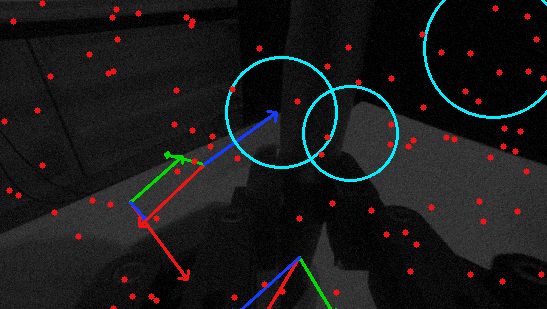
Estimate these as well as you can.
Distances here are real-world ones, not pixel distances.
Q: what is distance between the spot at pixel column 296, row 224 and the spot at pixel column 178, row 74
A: About 150.8 centimeters
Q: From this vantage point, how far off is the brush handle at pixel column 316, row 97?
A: About 7.0 centimeters
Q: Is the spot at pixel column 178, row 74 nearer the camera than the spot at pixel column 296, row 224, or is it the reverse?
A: The spot at pixel column 296, row 224
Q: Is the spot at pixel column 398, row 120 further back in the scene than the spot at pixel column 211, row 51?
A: No
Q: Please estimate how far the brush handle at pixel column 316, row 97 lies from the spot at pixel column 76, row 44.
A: About 131.8 centimeters
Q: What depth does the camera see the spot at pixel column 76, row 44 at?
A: About 106.2 centimeters
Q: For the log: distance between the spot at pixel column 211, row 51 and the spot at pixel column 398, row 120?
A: About 129.3 centimeters
